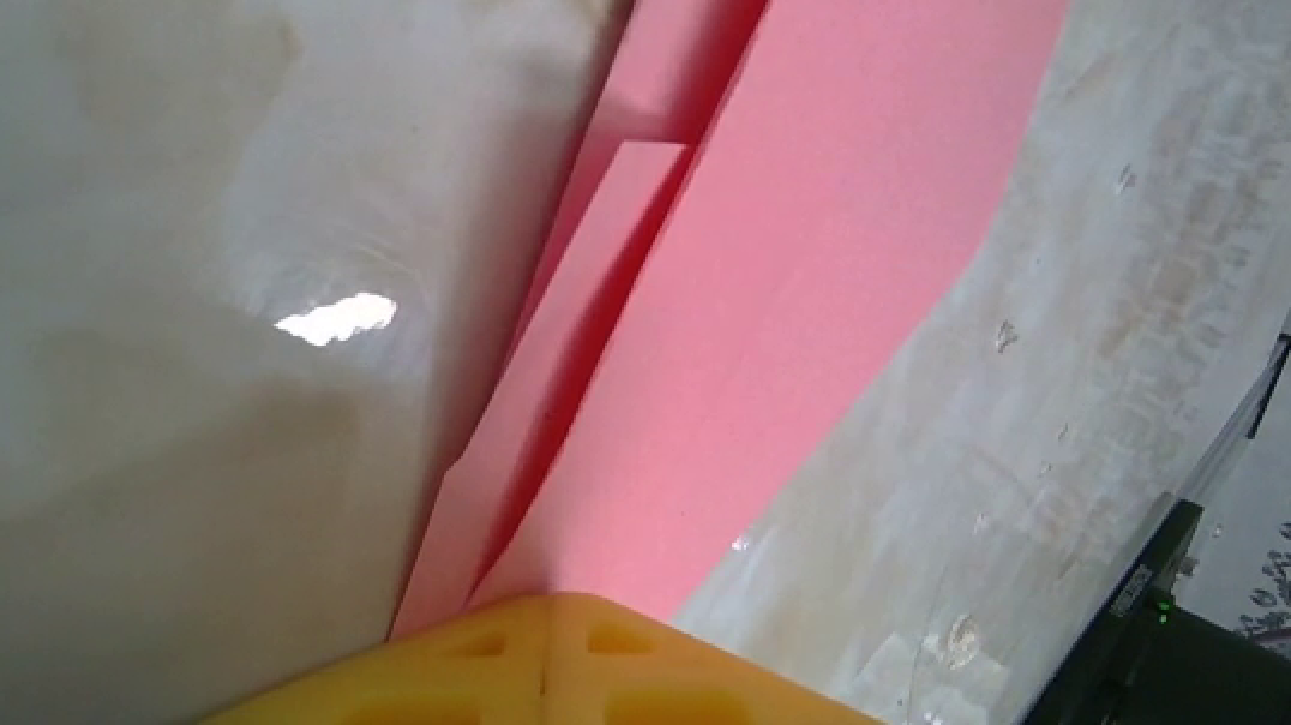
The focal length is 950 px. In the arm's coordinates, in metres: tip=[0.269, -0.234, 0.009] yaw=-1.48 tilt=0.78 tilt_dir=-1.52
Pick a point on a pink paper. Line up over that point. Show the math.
Pink paper: pixel (862, 190)
Going straight down, the gripper lands at: (529, 633)
Gap right in the image ≈ 0.051 m
Gap up in the image ≈ 0.033 m
Image right, in the arm's axes = (cos(yaw), sin(yaw)) = (cos(-1.48), sin(-1.48)) = (0.091, -0.996)
Image up, in the arm's axes = (-sin(yaw), cos(yaw)) = (0.996, 0.091)
Move = gap right × image right + gap up × image up = 0.051 × (0.091, -0.996) + 0.033 × (0.996, 0.091) = (0.038, -0.048) m
Goal = tip + move = (0.269, -0.234) + (0.038, -0.048) = (0.307, -0.282) m
Length of the move = √(0.038² + (-0.048)²) = 0.061 m
Already lined up (within 0.02 m)? 0.061 ≥ 0.02, so no
